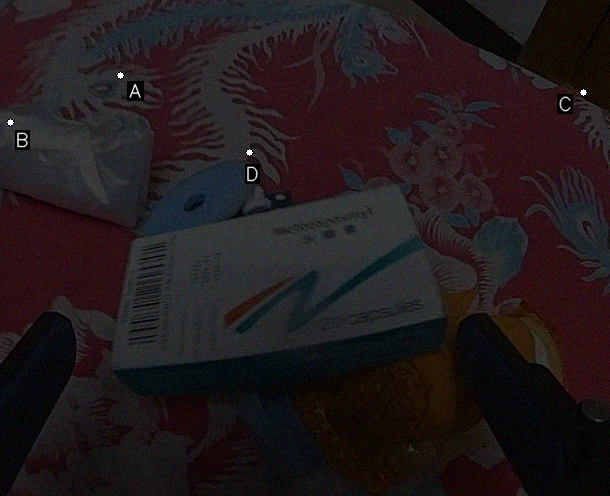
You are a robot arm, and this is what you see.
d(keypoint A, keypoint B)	8.0 centimeters
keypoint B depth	14.4 centimeters
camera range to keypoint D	19.8 centimeters
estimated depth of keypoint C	120.8 centimeters
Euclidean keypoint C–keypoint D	145.0 centimeters
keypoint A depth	20.9 centimeters
